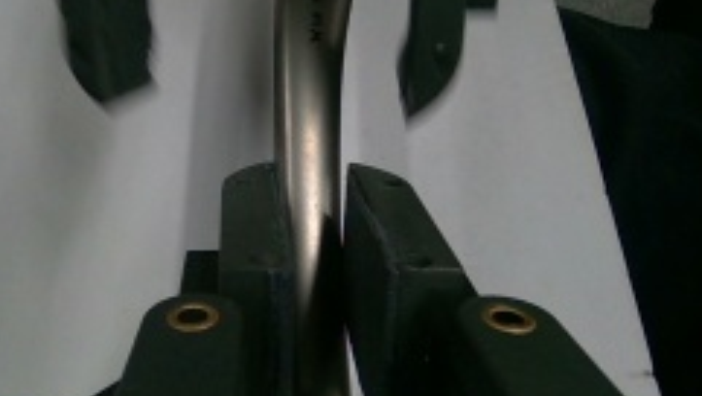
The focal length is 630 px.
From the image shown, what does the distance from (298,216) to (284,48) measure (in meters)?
0.033

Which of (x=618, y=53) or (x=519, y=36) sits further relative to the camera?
(x=618, y=53)

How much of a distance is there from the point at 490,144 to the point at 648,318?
0.102 m

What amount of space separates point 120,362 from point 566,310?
0.382 ft

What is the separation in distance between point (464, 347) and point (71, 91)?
160 mm

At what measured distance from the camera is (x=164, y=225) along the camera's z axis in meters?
0.172

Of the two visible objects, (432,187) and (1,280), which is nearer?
(1,280)

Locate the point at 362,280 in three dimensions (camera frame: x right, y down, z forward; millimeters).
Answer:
(1, 11, 88)

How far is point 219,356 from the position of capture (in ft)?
0.213

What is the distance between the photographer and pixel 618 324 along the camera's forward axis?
0.177m

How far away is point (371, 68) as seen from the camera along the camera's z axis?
8.06 inches

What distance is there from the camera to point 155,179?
178 mm

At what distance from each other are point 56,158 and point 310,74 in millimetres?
105

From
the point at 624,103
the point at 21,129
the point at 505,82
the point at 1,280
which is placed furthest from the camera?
the point at 624,103

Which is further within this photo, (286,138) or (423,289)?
(286,138)

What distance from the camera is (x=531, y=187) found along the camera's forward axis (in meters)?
0.192

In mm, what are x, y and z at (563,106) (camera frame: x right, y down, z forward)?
(65, -29, 207)

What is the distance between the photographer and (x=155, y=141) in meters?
0.183

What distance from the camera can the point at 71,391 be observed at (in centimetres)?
14.9

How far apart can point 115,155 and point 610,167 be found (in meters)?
0.198

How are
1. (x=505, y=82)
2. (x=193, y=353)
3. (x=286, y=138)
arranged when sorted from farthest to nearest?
1. (x=505, y=82)
2. (x=286, y=138)
3. (x=193, y=353)

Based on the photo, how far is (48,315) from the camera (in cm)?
15.6

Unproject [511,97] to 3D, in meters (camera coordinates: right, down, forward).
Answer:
(0.049, -0.032, 0.206)
